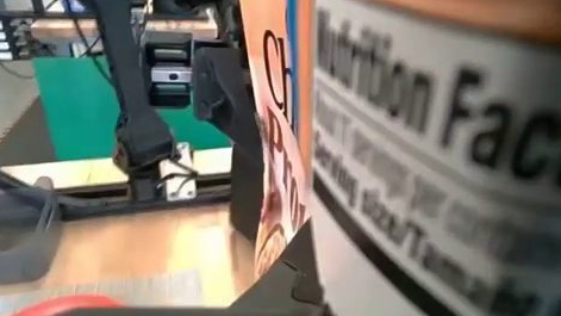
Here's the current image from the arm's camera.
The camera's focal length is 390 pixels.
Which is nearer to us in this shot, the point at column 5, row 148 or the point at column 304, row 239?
the point at column 304, row 239
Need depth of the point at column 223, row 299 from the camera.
around 54 cm
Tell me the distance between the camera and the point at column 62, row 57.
around 173 cm
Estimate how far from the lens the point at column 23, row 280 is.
around 54 cm
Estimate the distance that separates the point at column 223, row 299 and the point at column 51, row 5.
around 206 cm
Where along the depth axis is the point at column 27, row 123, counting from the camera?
around 249 cm
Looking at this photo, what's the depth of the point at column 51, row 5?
around 199 cm
